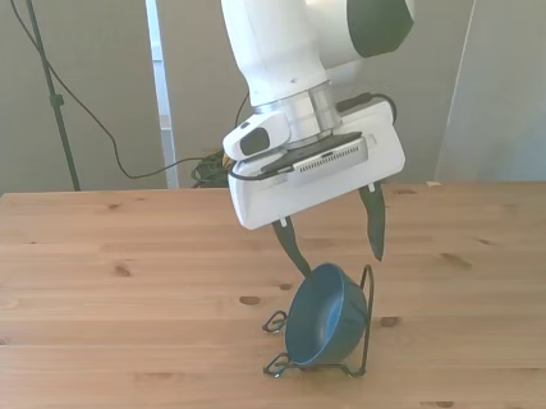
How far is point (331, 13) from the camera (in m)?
0.530
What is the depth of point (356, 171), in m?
0.558
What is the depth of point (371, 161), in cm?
55.7
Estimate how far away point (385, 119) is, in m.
0.547
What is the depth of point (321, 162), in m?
0.551
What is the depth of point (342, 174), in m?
0.557
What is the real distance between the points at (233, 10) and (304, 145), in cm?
15.2
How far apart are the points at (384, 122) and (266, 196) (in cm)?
15.2
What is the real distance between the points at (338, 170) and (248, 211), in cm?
10.9
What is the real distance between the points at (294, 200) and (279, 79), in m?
0.132
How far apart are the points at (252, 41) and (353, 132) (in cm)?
14.8
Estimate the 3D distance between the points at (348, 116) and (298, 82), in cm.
8.6
